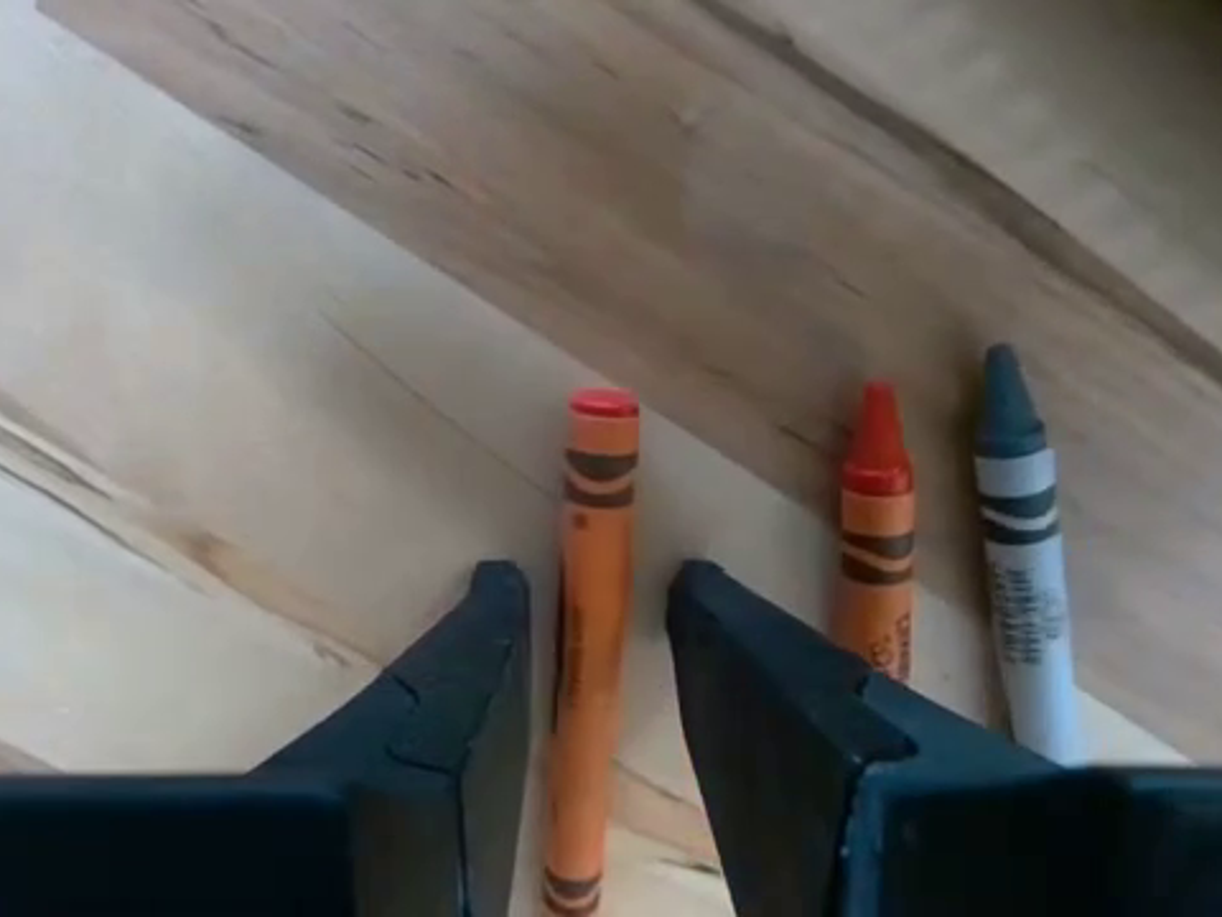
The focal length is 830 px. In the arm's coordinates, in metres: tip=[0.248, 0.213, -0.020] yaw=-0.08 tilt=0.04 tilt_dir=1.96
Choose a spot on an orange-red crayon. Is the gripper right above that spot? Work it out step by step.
Orange-red crayon: at (604, 429)
Where the gripper would land: (613, 598)
Error right in the picture ≈ -0.003 m
Error up in the picture ≈ 0.028 m
Picture right, in the arm's axes = (cos(yaw), sin(yaw)) = (cos(-0.08), sin(-0.08)) = (0.997, -0.080)
Picture up, in the arm's axes = (-sin(yaw), cos(yaw)) = (0.080, 0.997)
Move = error right × picture right + error up × picture up = -0.003 × (0.997, -0.080) + 0.028 × (0.080, 0.997) = (-0.001, 0.028) m
Goal = tip + move = (0.248, 0.213) + (-0.001, 0.028) = (0.247, 0.241) m
Length of the move = √((-0.001)² + 0.028²) = 0.028 m
Lined up (within 0.02 m)? 0.028 ≥ 0.02, so no
